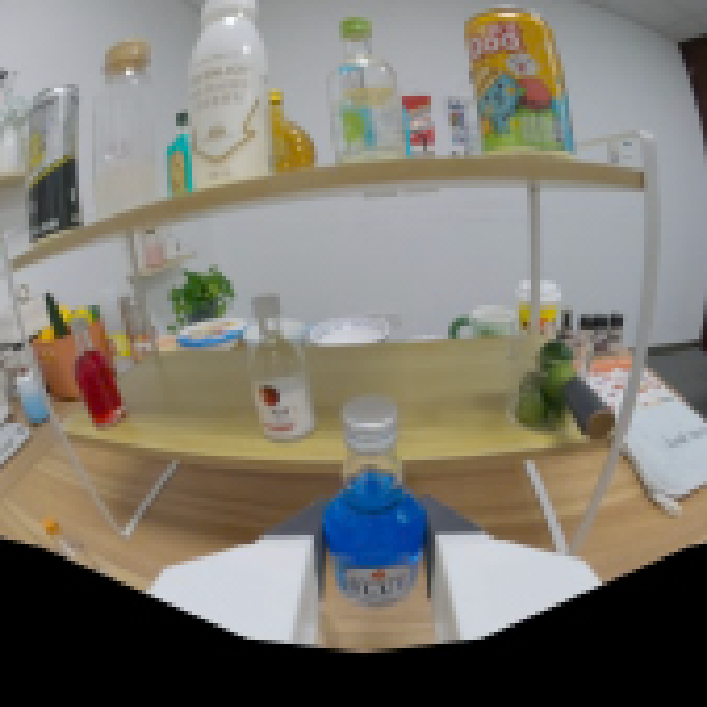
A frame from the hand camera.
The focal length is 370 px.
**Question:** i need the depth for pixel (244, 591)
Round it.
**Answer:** About 7 cm

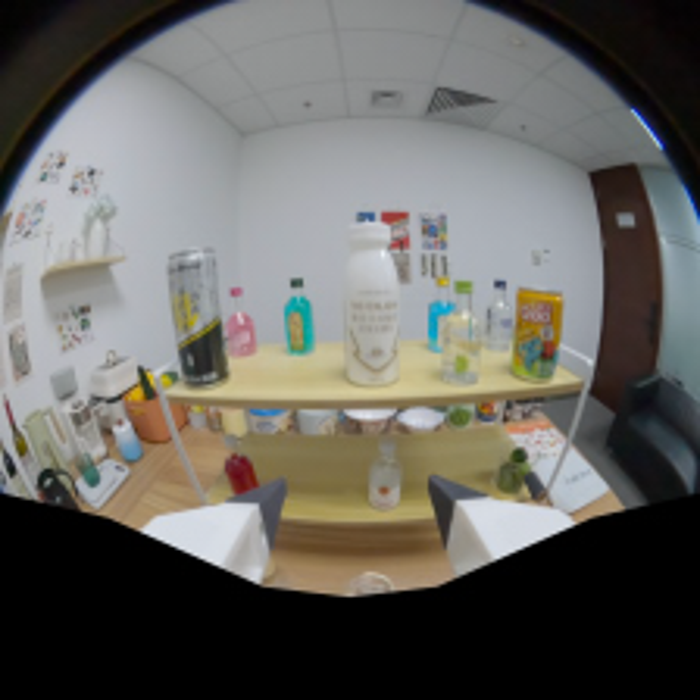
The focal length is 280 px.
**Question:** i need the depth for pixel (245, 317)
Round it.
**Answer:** About 36 cm

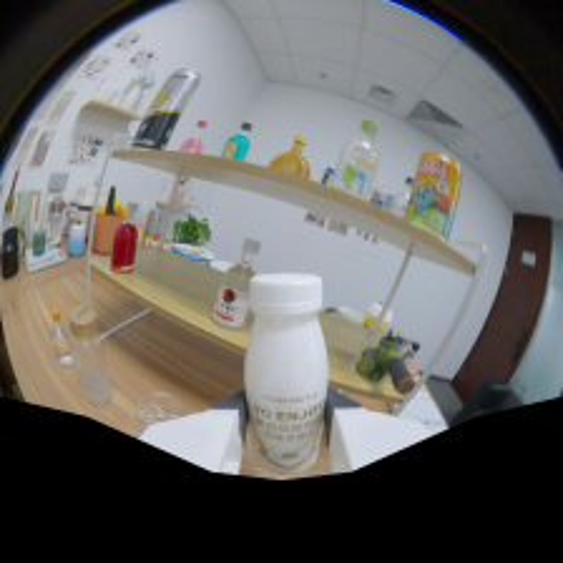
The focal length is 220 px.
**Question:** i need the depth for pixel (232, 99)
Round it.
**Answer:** About 136 cm

